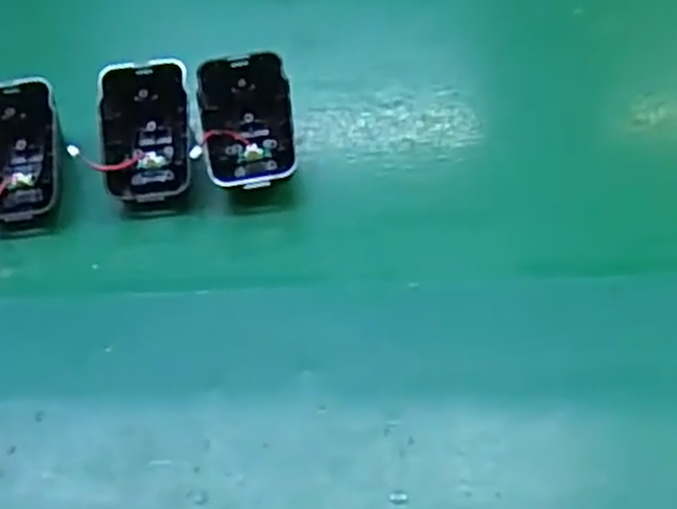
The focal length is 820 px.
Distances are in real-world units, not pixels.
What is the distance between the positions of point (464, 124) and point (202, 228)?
0.145 meters

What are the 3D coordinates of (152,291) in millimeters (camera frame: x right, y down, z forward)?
(-86, 17, 375)

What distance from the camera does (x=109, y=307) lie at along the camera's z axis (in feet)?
1.209

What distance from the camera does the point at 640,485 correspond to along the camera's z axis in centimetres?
30.3

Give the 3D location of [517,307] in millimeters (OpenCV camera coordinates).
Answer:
(76, 23, 350)

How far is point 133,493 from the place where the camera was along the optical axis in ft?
1.035

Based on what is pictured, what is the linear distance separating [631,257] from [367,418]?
142mm

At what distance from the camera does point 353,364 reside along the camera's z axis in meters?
0.338

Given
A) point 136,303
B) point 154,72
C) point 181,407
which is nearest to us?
point 181,407

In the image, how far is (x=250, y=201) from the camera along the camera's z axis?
0.405m

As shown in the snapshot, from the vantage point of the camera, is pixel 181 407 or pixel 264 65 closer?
pixel 181 407

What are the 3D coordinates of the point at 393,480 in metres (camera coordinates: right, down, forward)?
(0.021, 0.086, 0.312)

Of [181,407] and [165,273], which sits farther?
[165,273]

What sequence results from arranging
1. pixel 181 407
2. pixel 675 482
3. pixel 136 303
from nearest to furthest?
pixel 675 482
pixel 181 407
pixel 136 303

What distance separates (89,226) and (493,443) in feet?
0.723

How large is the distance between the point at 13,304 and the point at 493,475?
0.740 ft

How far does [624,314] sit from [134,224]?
0.231 metres

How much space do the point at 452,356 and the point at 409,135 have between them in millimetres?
133

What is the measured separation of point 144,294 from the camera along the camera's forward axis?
14.68 inches

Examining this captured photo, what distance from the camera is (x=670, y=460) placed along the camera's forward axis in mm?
307

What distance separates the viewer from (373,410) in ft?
1.069

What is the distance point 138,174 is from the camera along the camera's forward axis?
0.402 metres

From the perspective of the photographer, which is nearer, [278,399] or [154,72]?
[278,399]
